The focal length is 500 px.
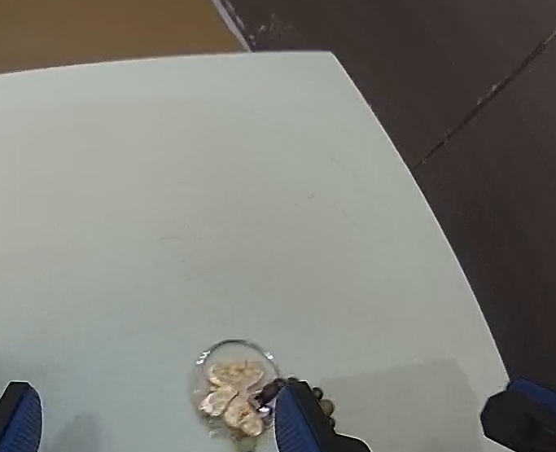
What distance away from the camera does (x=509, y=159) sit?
66.5cm

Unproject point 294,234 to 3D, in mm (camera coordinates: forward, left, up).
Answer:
(299, -10, -5)

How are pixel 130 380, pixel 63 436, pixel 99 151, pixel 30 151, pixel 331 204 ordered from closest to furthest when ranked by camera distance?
1. pixel 63 436
2. pixel 130 380
3. pixel 30 151
4. pixel 99 151
5. pixel 331 204

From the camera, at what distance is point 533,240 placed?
64.8cm

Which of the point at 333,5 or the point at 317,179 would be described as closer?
the point at 317,179

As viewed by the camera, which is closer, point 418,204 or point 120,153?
point 120,153

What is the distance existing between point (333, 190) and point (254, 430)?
0.546 ft

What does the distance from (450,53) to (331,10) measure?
0.275m

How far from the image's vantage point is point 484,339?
0.335m

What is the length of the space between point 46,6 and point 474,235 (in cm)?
92.7

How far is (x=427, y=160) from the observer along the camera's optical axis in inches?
30.84

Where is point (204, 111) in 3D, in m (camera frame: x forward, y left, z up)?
(0.315, 0.045, 0.074)

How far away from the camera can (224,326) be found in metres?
0.250

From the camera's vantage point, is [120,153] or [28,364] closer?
[28,364]

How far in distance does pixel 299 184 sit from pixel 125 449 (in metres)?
0.192

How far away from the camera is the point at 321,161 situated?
34.1cm

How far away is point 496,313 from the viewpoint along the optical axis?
0.711 metres

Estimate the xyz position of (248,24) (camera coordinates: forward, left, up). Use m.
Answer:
(1.090, 0.049, 0.463)

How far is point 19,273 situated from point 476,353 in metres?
0.293

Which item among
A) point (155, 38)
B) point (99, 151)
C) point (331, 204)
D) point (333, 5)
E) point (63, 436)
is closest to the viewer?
point (63, 436)

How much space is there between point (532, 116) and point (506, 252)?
197 mm

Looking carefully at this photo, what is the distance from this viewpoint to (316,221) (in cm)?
31.2

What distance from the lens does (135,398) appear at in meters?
0.211
